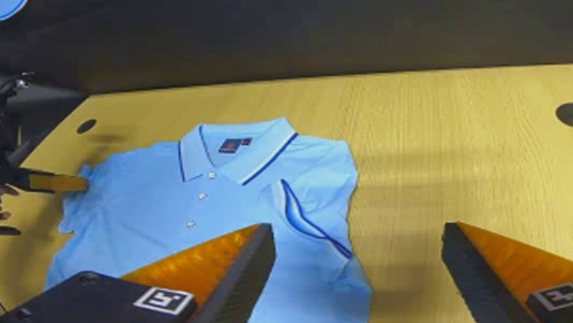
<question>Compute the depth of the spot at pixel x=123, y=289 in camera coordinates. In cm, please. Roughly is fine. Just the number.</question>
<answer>9</answer>
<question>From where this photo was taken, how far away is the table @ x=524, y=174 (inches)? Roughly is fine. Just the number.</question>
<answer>11</answer>
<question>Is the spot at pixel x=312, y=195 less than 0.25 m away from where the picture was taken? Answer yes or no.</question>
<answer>no</answer>
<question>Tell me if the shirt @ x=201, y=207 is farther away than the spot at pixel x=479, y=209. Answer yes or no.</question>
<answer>yes</answer>
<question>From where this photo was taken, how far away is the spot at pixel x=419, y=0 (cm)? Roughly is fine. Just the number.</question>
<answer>34</answer>
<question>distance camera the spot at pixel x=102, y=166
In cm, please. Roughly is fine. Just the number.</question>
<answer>50</answer>
